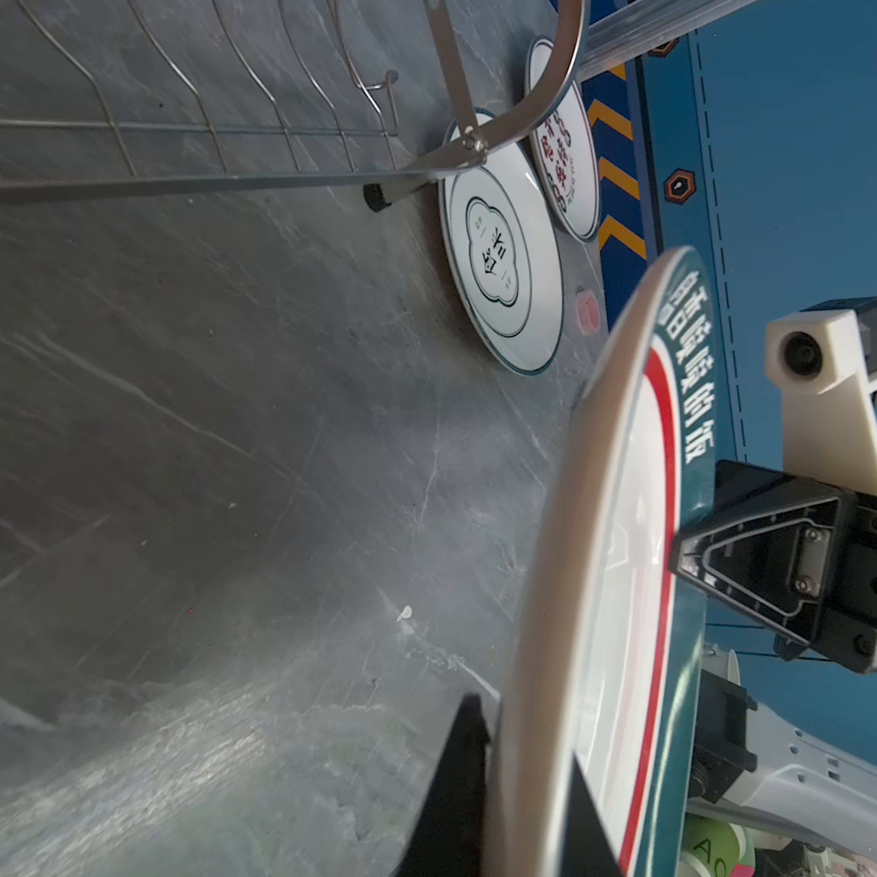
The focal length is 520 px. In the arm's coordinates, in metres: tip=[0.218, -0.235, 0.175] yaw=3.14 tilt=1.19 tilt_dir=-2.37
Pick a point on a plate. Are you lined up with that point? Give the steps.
Plate: at (492, 201)
Going straight down, the gripper lands at: (69, 658)
Gap right in the picture ≈ 0.250 m
Gap up in the picture ≈ 0.315 m
Picture right, in the arm's axes = (cos(yaw), sin(yaw)) = (cos(3.14), sin(3.14)) = (-1.000, 0.002)
Picture up, in the arm's axes = (-sin(yaw), cos(yaw)) = (-0.002, -1.000)
Move = gap right * picture right + gap up * picture up = 0.250 * (-1.000, 0.002) + 0.315 * (-0.002, -1.000) = (-0.251, -0.315) m
Goal = tip + move = (0.218, -0.235) + (-0.251, -0.315) = (-0.033, -0.550) m
Distance to move = sqrt((-0.251)^2 + (-0.315)^2) = 0.403 m
Lined up (within 0.02 m)? 0.403 >= 0.02, so no
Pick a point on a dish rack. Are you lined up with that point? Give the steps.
Dish rack: at (21, 89)
Going straight down, the gripper lands at: (69, 658)
Gap right in the picture ≈ -0.042 m
Gap up in the picture ≈ 0.173 m
Picture right, in the arm's axes = (cos(yaw), sin(yaw)) = (cos(3.14), sin(3.14)) = (-1.000, 0.002)
Picture up, in the arm's axes = (-sin(yaw), cos(yaw)) = (-0.002, -1.000)
Move = gap right * picture right + gap up * picture up = -0.042 * (-1.000, 0.002) + 0.173 * (-0.002, -1.000) = (0.042, -0.173) m
Goal = tip + move = (0.218, -0.235) + (0.042, -0.173) = (0.260, -0.408) m
Distance to move = sqrt(0.042^2 + (-0.173)^2) = 0.178 m
Lined up (within 0.02 m)? 0.178 >= 0.02, so no
